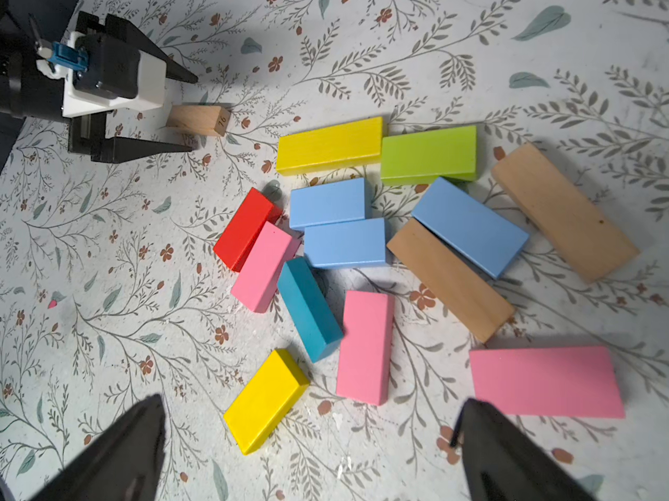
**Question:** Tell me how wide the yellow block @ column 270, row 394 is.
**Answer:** 3.3 cm

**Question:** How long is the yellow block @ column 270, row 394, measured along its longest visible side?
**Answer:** 6.4 cm

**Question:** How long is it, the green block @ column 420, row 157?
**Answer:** 6.0 cm

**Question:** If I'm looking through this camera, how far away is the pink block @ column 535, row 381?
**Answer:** 17.2 cm

